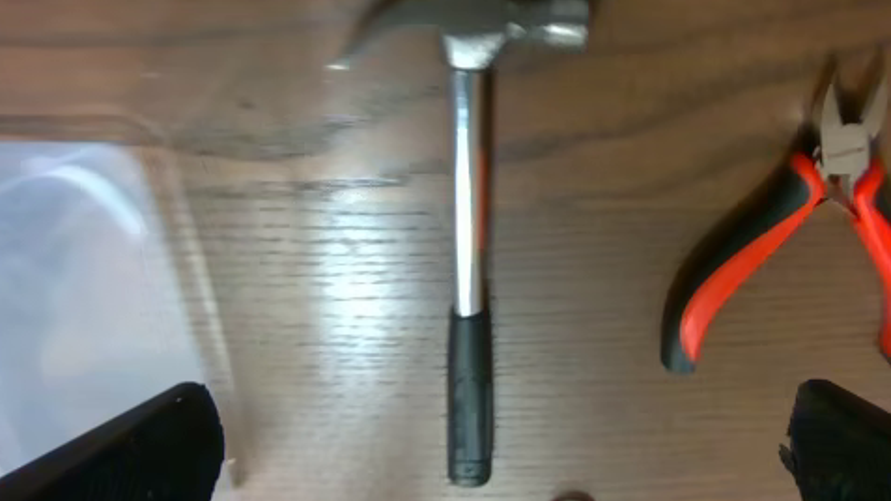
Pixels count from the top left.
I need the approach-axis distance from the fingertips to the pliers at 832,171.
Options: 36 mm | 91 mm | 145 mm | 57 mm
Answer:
91 mm
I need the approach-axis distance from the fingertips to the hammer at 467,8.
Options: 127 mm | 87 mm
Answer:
87 mm
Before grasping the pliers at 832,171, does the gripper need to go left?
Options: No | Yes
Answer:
No
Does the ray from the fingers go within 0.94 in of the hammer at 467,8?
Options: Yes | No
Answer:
No
